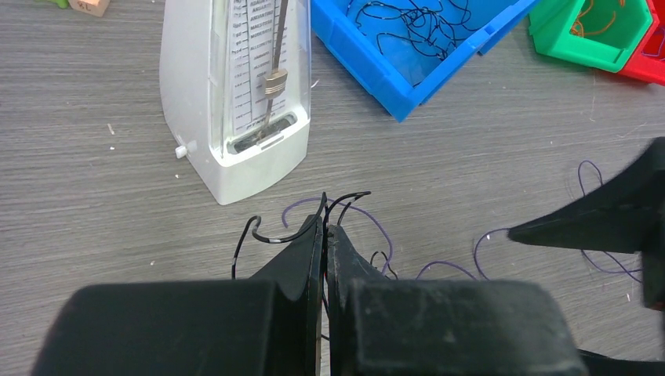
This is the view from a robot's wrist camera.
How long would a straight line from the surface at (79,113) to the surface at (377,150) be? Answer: It comes to 0.266 metres.
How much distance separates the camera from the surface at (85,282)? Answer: 0.241 metres.
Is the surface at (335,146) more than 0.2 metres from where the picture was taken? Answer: yep
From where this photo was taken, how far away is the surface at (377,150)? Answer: Estimated at 0.347 metres.
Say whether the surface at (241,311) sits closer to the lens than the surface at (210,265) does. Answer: yep
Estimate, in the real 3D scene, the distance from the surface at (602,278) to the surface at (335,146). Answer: They're about 0.335 metres apart.
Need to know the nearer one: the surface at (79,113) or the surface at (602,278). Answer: Pretty sure it's the surface at (79,113).
